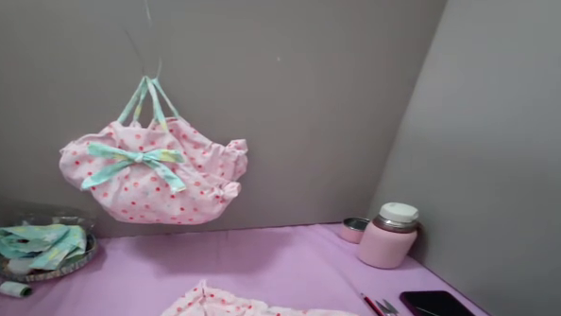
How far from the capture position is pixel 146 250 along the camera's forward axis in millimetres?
529

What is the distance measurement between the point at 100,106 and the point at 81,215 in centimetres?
29.6

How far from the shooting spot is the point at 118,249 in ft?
1.706

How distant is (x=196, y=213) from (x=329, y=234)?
35.3 centimetres

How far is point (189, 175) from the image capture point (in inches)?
16.50

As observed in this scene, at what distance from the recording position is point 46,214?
0.483m

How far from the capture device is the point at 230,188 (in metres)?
0.483

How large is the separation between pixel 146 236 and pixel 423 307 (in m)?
0.544

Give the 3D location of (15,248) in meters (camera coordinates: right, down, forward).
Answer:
(-0.469, 0.203, 0.405)

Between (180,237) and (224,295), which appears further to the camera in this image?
(180,237)

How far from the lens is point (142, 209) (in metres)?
0.401

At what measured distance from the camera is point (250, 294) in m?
0.440

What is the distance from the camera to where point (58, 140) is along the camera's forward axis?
523mm

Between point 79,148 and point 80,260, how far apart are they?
268 millimetres

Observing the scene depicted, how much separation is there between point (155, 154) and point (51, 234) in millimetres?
294

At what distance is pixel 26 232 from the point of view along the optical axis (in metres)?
0.417

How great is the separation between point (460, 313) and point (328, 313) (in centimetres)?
22.2

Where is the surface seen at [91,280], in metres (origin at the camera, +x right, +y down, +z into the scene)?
(-0.325, 0.276, 0.413)

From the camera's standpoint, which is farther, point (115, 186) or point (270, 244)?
point (270, 244)

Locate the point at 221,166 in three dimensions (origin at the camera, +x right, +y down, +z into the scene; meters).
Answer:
(-0.098, 0.017, 0.493)
